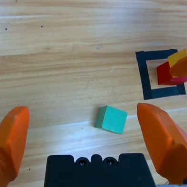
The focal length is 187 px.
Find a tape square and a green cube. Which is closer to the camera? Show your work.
Tape square: pixel (143, 76), depth ≈ 38.7 cm
Green cube: pixel (110, 119), depth ≈ 32.0 cm
Compare the depths: 32.0 < 38.7
Answer: green cube
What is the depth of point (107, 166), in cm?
7.4
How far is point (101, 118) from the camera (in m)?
0.330
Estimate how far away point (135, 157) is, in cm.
7.7
